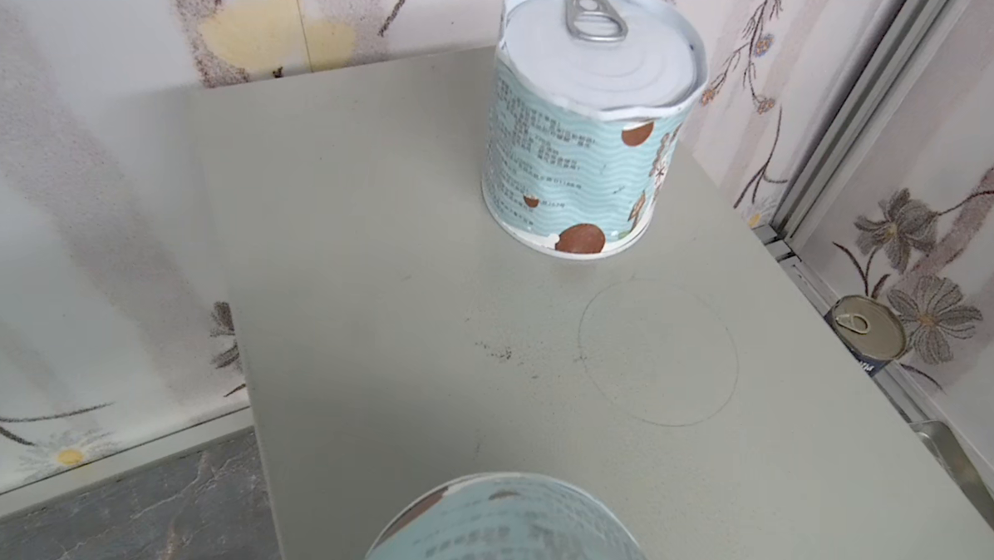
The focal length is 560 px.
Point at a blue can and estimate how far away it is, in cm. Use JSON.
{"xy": [574, 161], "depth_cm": 18.6}
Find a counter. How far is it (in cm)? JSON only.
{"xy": [481, 351], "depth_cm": 19.5}
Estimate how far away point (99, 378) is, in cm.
47.1
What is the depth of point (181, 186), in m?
0.387
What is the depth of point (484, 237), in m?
0.222
